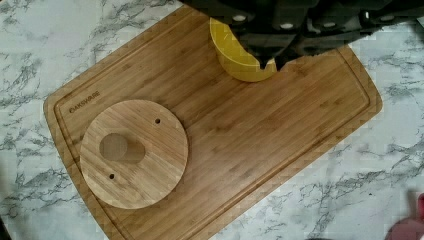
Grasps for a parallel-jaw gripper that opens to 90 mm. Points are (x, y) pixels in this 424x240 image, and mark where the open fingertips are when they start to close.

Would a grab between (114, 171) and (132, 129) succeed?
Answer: Yes

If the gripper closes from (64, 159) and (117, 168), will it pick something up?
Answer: No

